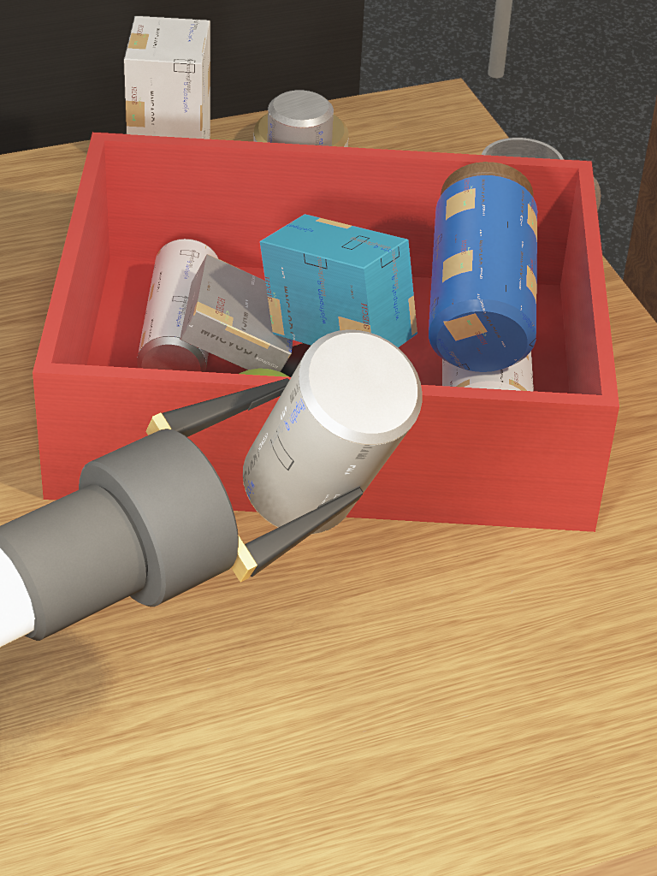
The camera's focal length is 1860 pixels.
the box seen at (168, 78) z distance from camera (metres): 1.58
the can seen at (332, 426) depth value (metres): 0.93
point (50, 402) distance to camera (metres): 1.29
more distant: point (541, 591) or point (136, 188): point (136, 188)
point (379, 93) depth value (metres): 1.78
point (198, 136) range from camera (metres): 1.61
